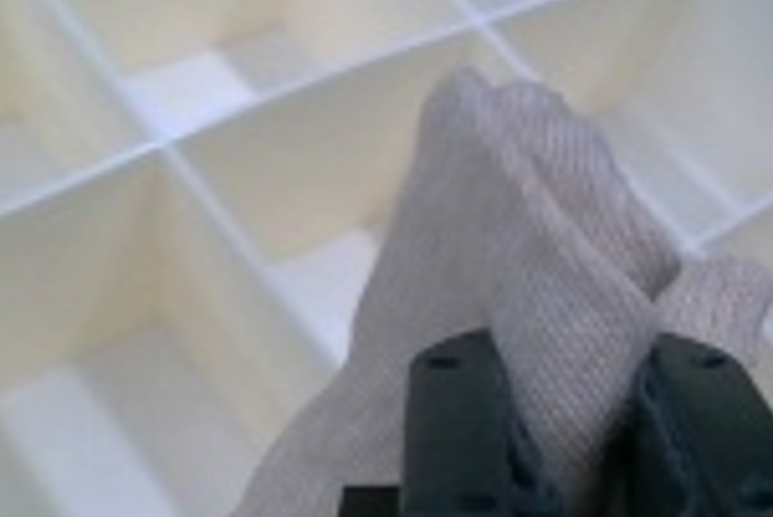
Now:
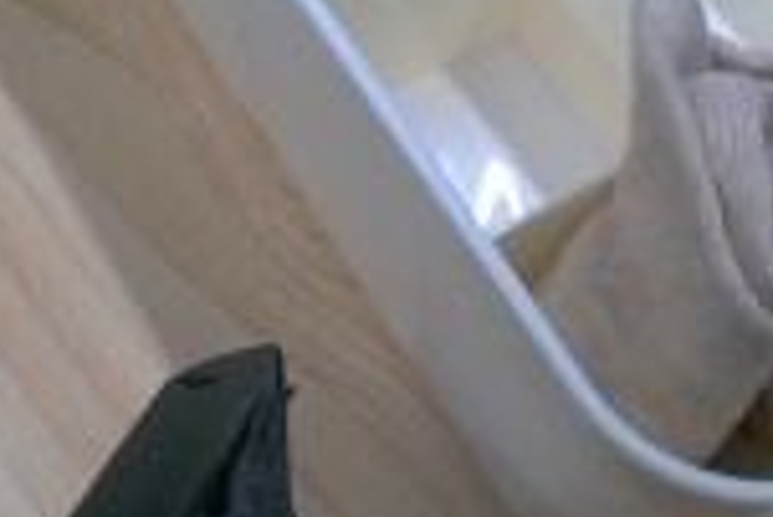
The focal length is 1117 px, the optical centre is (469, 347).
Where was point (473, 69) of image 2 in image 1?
[108, 355]
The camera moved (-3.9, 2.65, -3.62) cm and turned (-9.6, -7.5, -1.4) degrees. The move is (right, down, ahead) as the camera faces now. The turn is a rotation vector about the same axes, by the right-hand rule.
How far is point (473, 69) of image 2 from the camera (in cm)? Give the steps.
Same point in image 1: (108, 355)
Lens distortion: small
Without the rotation = (108, 355) rotated by (9.6, 7.5, 1.4) degrees = (263, 162)
Parallax in x = 263 - 473 = -210 px
Pixels from centre = 263 - 469 = -206 px
Depth = (focal length * move right - pixels from centre * move ahead) / parallax = (1117 * (-3.9) - (-206) * (-3.62)) / (-210) = (-4356.3 - 745.72) / (-210) = -5102.02 / (-210) = 24.3 cm
